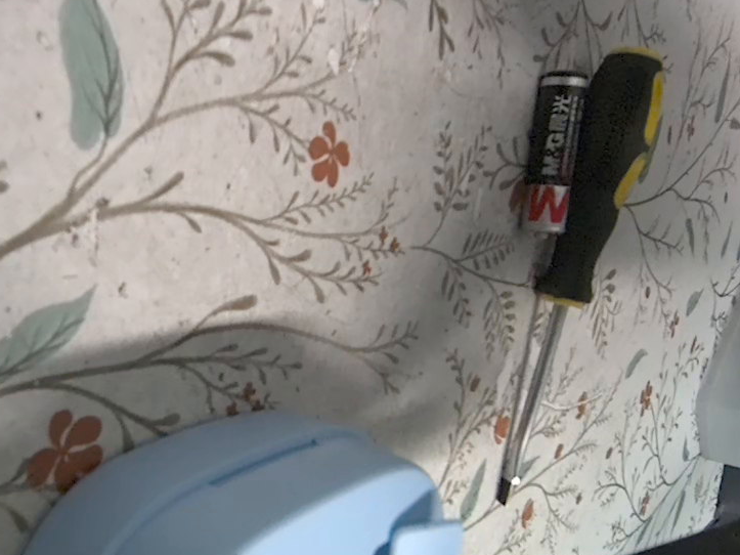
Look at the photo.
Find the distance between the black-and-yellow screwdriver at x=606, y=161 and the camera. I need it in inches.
About 10 in.
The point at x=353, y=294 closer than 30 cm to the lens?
yes
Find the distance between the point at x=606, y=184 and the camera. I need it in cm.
It's about 26 cm away.
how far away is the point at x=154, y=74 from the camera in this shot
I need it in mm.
119 mm or so.
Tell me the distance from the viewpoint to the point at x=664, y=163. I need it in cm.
It's 37 cm away.
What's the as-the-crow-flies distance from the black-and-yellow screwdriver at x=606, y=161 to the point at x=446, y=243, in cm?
Around 7 cm, point to point.
